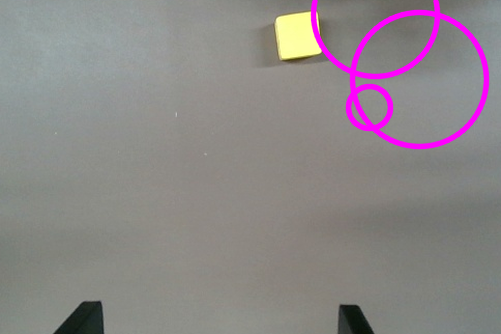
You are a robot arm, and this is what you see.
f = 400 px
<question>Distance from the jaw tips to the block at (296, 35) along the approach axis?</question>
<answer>Around 33 cm</answer>
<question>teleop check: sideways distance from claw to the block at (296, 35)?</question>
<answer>Right: 7 cm</answer>
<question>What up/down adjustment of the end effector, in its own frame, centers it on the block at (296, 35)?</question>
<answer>Up: 18 cm</answer>
